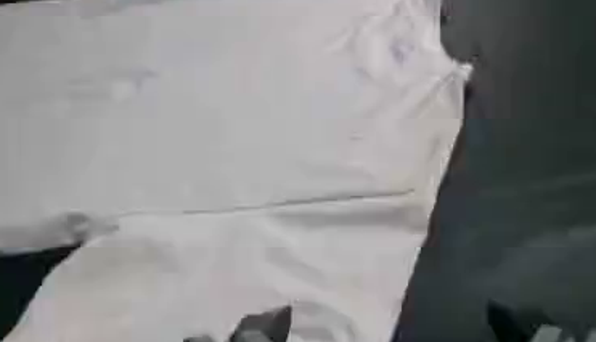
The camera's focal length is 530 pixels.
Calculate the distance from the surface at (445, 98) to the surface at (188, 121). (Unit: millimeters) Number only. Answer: 201
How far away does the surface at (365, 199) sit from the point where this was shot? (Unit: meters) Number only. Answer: 0.309
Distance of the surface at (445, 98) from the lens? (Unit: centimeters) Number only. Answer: 37.4
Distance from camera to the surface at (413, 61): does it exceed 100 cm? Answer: No
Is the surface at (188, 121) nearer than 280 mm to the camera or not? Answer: No
